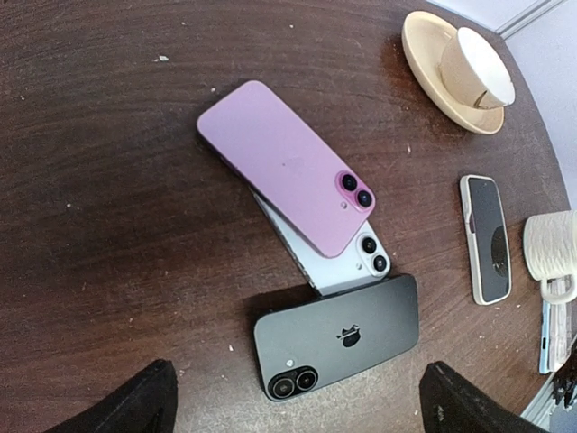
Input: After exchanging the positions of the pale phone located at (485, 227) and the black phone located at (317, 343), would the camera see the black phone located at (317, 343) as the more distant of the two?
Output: Yes
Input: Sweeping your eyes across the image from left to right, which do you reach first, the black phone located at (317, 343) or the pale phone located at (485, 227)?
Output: The black phone
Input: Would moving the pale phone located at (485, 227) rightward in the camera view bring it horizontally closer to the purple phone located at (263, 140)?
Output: No
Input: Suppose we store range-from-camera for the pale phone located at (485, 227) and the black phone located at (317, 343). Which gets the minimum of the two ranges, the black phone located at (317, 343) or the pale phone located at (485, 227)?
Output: The black phone
